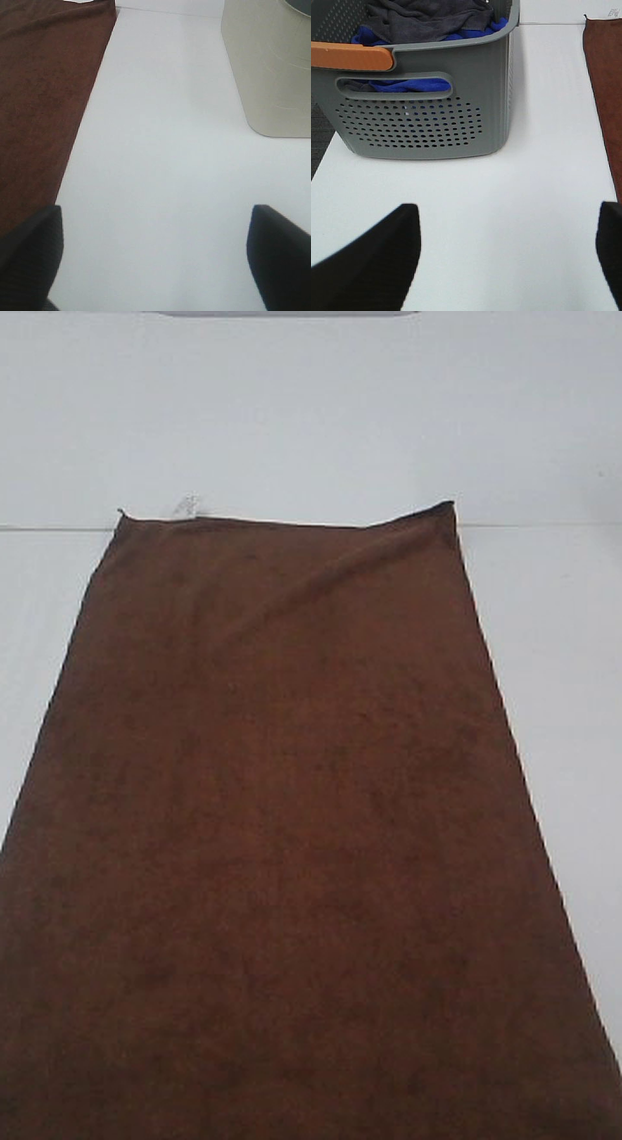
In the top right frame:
The sideways and vertical offset from the gripper's axis to the orange handle seen at 344,56 is 0.15 meters to the left and 0.04 meters up.
To reach the grey basket seen at 431,111, the hand has to go left.
Counting only the direction the gripper points, the grey basket seen at 431,111 is ahead of the jaw tips by 0.25 meters.
The along-axis distance from the fingertips to the orange handle seen at 344,56 works out to 0.21 meters.
